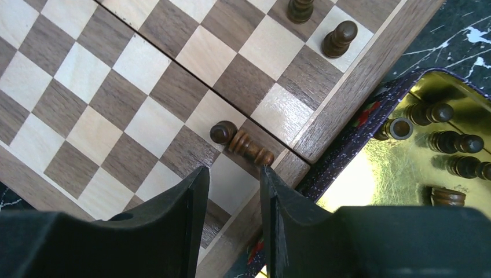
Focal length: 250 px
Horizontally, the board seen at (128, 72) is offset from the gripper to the left.
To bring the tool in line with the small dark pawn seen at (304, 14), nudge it right.
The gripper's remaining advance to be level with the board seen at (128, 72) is 0.06m.
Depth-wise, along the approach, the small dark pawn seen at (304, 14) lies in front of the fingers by 0.07m.
